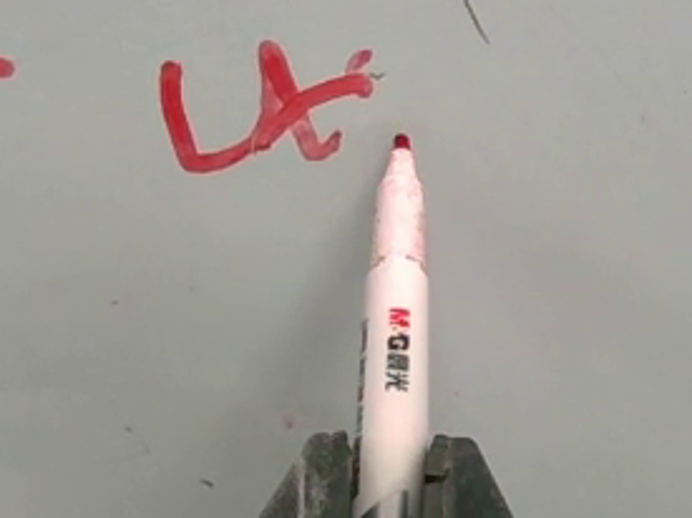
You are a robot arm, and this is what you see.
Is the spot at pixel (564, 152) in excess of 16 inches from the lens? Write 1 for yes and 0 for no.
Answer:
0
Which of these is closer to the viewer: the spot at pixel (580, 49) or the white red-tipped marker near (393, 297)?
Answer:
white red-tipped marker near (393, 297)
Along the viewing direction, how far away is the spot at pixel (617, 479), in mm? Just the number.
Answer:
231
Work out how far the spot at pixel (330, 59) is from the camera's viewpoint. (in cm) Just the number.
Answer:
18
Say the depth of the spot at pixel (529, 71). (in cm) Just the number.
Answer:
19
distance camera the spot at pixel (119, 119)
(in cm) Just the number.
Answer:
18
